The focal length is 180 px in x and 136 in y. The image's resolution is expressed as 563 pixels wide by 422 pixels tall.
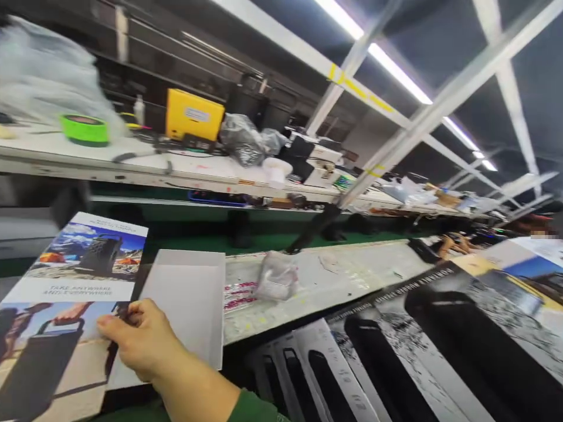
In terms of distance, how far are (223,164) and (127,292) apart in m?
0.411

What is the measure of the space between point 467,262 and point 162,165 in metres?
0.574

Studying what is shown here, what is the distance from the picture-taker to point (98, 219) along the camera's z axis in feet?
1.180

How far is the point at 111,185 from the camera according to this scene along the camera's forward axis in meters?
0.923

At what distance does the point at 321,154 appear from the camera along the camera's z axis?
1.870 ft

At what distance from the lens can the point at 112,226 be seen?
364mm

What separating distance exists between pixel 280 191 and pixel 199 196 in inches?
25.84

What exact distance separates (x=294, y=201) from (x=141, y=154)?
0.412 m

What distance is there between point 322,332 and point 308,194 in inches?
20.26

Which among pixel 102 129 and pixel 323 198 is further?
pixel 323 198

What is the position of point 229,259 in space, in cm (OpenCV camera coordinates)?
(-20.9, 25.8, 72.4)

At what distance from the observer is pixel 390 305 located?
35.0cm

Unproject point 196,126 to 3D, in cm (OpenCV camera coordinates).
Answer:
(-22.5, -29.7, 48.5)

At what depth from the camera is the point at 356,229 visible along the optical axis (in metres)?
1.496

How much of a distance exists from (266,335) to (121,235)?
2.436ft

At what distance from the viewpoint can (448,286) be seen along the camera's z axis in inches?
11.14

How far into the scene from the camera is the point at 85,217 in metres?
0.347

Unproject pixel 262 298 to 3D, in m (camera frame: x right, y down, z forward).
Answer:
(-0.064, 0.400, 0.625)

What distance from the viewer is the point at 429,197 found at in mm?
1074
